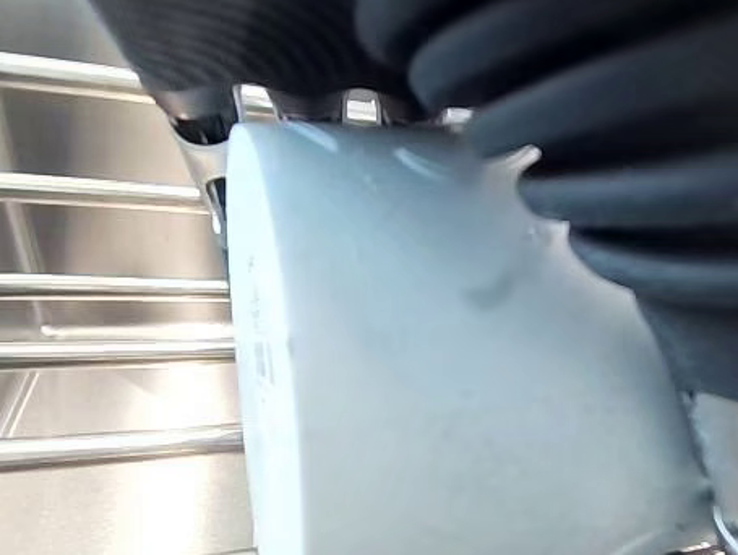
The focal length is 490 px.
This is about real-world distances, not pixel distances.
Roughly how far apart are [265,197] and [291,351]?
0.072ft

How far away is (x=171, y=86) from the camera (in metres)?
0.095

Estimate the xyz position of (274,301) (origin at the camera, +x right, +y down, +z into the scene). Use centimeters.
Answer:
(-1.2, 0.3, 6.9)

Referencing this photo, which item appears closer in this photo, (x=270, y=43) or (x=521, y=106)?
(x=521, y=106)

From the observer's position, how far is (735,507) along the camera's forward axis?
67 millimetres

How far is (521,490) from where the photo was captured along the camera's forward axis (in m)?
0.066

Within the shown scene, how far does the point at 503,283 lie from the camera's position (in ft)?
0.230

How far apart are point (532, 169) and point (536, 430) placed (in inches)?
1.44

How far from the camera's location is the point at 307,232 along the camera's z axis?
6.7cm

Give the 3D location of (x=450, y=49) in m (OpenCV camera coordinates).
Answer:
(0.010, -0.028, 0.060)

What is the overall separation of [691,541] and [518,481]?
37mm

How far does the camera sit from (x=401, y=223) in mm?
69

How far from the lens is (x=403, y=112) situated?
89 millimetres

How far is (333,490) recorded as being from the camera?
2.48 inches

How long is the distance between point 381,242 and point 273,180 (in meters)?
0.017

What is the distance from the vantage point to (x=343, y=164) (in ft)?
0.237

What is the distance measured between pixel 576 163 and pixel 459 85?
0.018 meters

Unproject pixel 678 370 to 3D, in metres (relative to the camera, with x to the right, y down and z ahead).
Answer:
(0.045, 0.014, 0.066)

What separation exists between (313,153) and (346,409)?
0.120ft
